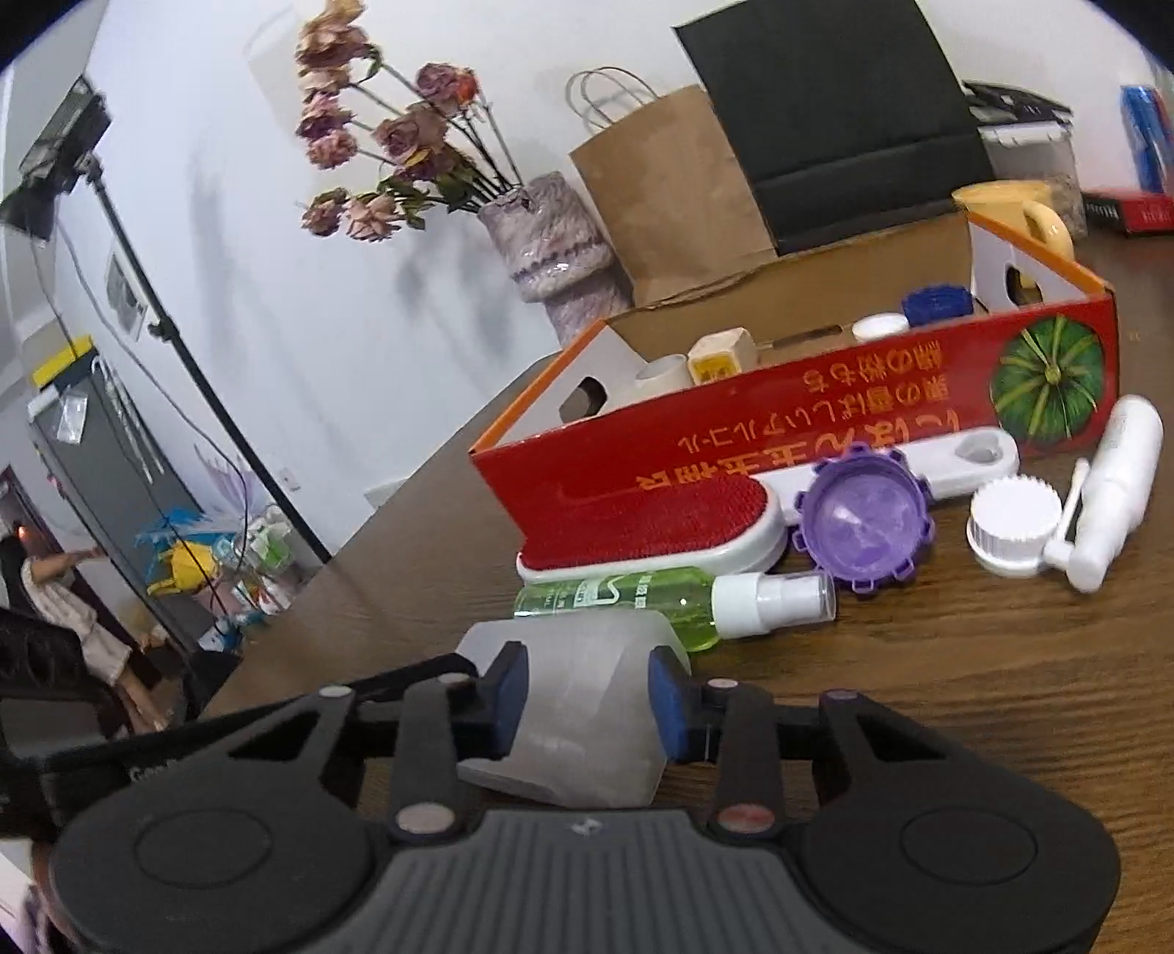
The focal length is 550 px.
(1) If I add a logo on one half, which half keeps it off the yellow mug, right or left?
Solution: left
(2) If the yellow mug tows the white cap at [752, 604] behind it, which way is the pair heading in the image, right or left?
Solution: right
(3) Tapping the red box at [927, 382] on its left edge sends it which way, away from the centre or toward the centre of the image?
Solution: away from the centre
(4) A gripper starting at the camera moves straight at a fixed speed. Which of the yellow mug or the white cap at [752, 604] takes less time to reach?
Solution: the white cap
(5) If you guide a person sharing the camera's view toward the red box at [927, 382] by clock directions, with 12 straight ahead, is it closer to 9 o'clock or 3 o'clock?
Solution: 3 o'clock
